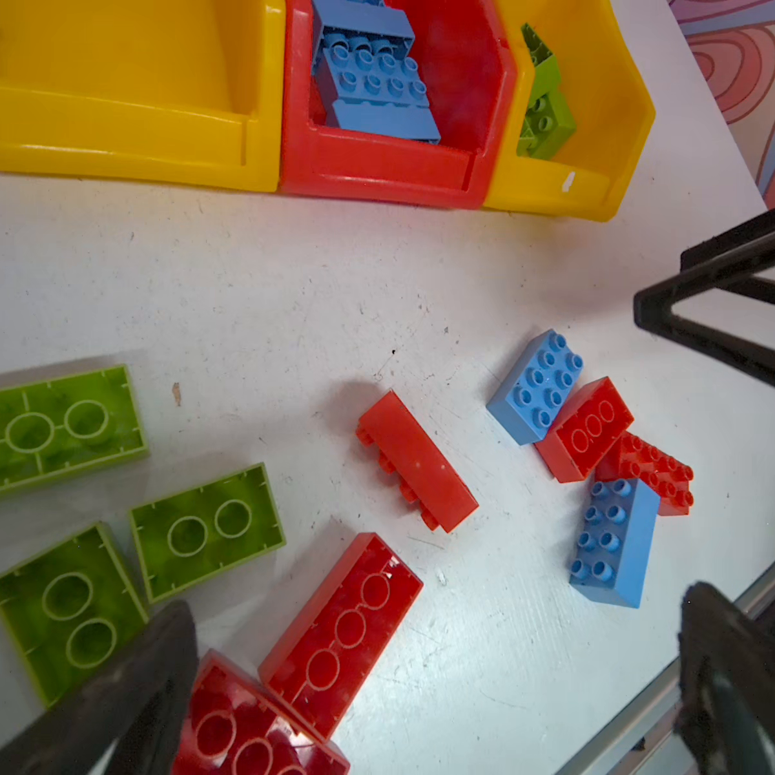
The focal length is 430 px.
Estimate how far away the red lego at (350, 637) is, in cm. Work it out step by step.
Physical span ~ 3.5 cm
Edges: (306, 604), (378, 657)
Span in the image = sqrt((378 - 306)**2 + (657 - 604)**2) = 89 px
Distance from the camera = focal length * physical span / span in the image = 430 * 3.5 / 89 = 16.9 cm
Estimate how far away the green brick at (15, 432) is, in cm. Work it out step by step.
Physical span ~ 3.2 cm
Edges: (7, 389), (26, 486)
Span in the image = sqrt((26 - 7)**2 + (486 - 389)**2) = 99 px
Distance from the camera = focal length * physical span / span in the image = 430 * 3.2 / 99 = 13.9 cm
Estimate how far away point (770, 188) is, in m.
0.57
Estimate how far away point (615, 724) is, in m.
0.24
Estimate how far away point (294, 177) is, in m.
0.20
